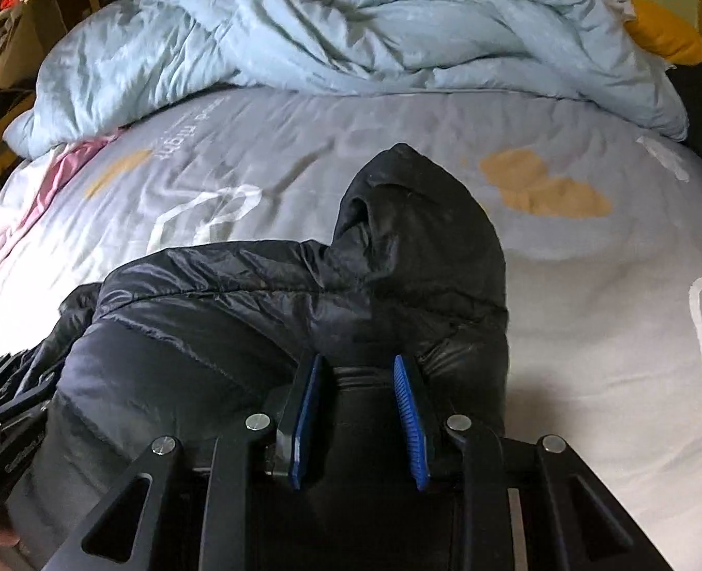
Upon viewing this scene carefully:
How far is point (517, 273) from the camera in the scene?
195 mm

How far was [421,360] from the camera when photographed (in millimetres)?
112

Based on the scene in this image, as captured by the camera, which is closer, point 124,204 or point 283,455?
point 283,455

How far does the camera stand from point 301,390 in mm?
89

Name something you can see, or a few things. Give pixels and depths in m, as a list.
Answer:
- quilted puffer jacket (265, 325): 0.123 m

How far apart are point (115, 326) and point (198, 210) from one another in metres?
0.199

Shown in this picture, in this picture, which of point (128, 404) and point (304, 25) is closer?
point (128, 404)

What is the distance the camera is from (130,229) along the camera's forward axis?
11.22 inches

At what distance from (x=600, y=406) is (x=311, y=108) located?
481 millimetres

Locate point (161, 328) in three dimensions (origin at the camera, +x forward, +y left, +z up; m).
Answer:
(0.117, 0.081, -0.018)

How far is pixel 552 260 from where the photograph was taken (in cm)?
19.7

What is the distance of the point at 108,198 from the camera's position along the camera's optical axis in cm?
33.7

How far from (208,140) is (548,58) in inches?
21.98

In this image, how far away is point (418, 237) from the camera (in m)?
0.126

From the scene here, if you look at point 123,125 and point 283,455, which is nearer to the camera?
point 283,455

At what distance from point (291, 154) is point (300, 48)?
0.196m

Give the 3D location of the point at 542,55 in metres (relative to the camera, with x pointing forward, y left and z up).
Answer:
(0.346, -0.312, 0.375)

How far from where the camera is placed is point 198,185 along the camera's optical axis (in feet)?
1.053
